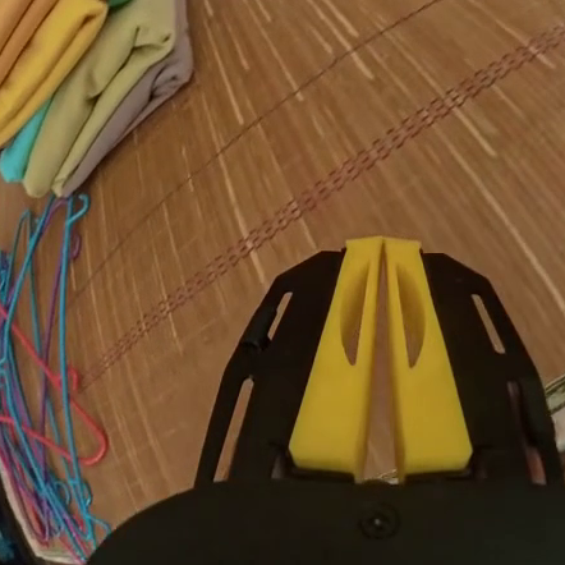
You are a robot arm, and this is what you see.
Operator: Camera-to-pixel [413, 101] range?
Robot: 20.8 centimeters.
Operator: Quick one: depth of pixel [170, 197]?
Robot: 32.1 centimeters.
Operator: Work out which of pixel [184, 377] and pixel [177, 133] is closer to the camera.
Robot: Pixel [184, 377].
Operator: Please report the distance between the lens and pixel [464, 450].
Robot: 6.0 centimeters.
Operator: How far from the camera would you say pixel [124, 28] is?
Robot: 27.6 centimeters.
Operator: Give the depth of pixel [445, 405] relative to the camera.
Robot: 6.7 centimeters.
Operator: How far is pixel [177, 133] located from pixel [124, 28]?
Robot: 11.5 centimeters.
